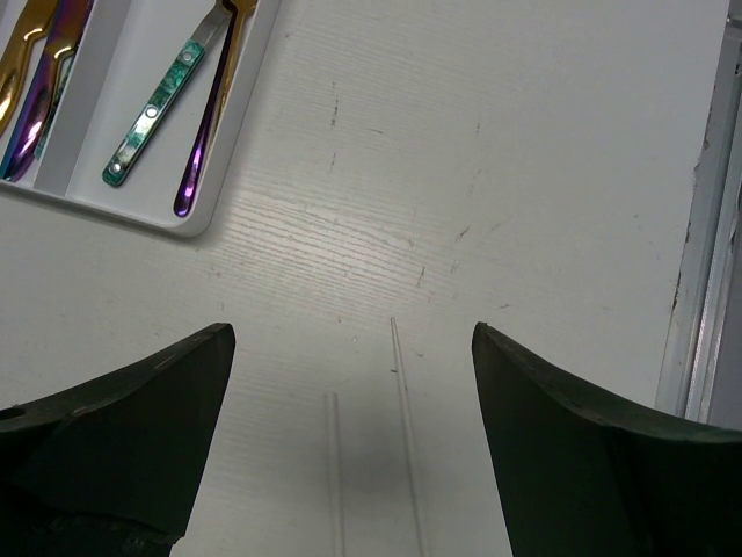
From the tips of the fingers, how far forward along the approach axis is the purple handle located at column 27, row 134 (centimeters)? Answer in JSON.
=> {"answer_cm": 19.2}
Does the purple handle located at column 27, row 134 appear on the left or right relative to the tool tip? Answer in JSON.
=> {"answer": "left"}
